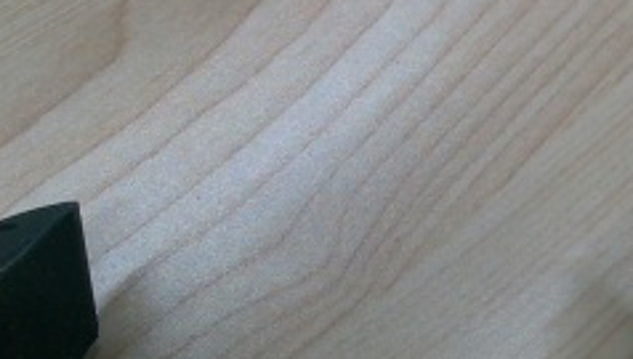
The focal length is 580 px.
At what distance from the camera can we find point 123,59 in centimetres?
15.5

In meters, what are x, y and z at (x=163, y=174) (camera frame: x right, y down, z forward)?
(-0.037, -0.001, 0.140)

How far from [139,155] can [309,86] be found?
4.6 cm

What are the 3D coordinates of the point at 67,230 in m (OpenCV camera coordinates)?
(-0.038, 0.008, 0.088)

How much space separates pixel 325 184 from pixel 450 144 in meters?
0.033

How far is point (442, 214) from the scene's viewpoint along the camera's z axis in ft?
0.445

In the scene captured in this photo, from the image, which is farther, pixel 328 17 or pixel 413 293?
pixel 328 17

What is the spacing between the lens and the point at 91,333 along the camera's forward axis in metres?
0.110

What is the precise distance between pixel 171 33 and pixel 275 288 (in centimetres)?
7.6

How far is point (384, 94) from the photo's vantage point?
0.493ft

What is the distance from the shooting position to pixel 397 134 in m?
0.145

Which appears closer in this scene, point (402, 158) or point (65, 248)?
point (65, 248)

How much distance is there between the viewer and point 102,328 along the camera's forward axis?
12.3cm

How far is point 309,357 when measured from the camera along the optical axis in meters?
0.121

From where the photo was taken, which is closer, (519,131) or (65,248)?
(65,248)

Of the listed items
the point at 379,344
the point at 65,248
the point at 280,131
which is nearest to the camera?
the point at 65,248

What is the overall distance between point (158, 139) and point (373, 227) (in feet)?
0.188

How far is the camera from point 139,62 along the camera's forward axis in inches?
6.08

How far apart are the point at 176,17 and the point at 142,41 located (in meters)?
0.012

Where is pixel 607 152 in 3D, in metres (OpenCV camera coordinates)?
(0.072, -0.007, 0.143)

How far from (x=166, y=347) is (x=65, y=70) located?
7.9 cm

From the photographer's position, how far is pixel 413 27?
0.159 metres

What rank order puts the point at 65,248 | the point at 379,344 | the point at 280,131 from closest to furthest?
1. the point at 65,248
2. the point at 379,344
3. the point at 280,131
